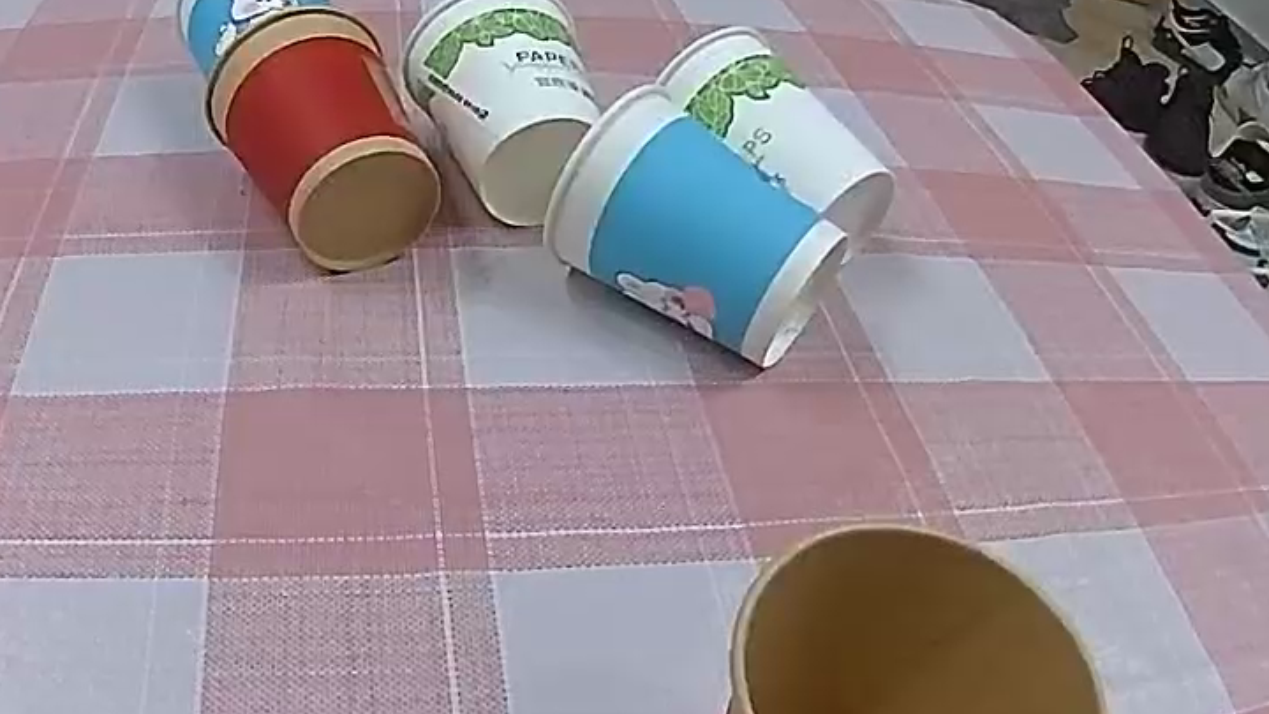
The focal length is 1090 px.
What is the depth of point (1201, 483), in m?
0.34
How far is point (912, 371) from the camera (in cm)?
37.1
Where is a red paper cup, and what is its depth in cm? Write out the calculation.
Pixel: (300, 99)
Opposite edges: (259, 189), (390, 93)
Apparent size = sqrt((390 - 259)**2 + (189 - 93)**2) = 162 px
Actual size ~ 5.7 cm
Distance = focal length * actual size / apparent size = 1090 * 5.7 / 162 = 38.4 cm
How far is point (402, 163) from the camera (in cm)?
35.7
